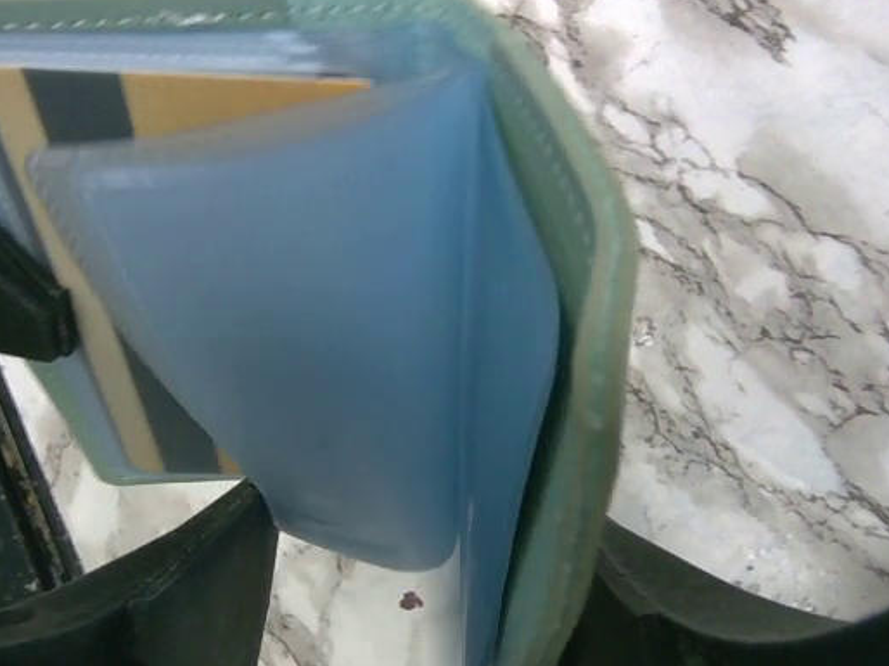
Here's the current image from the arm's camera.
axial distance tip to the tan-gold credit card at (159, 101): 0.4 inches.
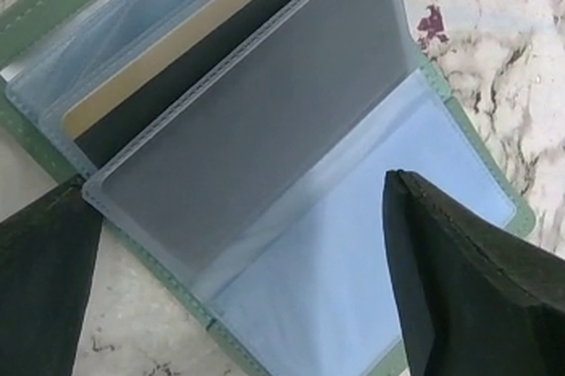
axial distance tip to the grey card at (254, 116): 0.8 inches.
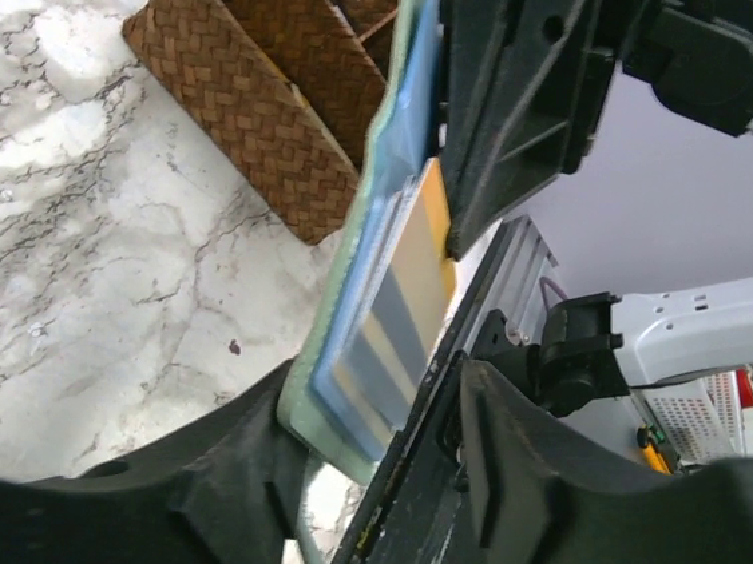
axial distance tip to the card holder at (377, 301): 0.3 inches.
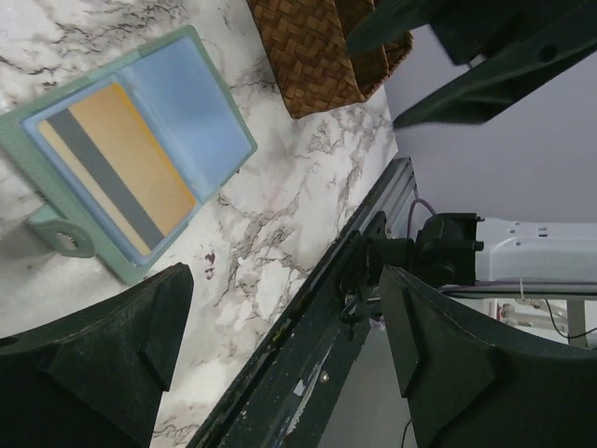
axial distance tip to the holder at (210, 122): 5.9 inches.
